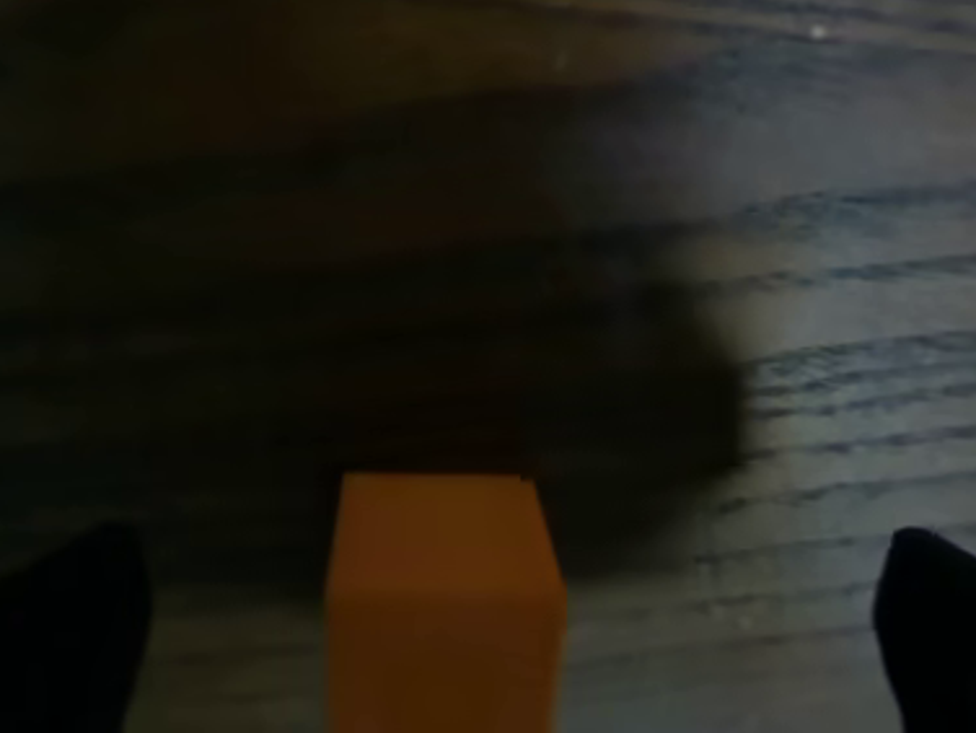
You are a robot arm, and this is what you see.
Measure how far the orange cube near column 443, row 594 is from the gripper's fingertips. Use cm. 1.5 centimetres.
